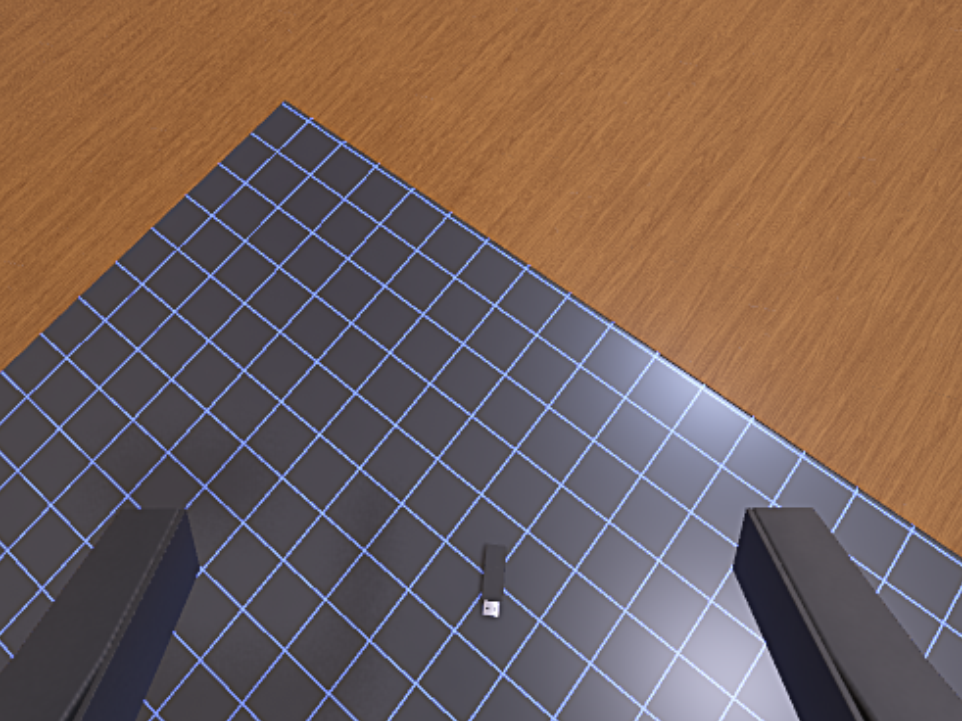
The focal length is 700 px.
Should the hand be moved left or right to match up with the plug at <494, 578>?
Right
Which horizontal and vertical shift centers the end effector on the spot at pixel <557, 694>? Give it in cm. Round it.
5 centimeters to the right, 25 centimeters down
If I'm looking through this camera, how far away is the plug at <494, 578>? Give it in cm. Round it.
Approx. 36 centimeters
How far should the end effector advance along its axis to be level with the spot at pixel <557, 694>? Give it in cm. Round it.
Approx. 14 centimeters
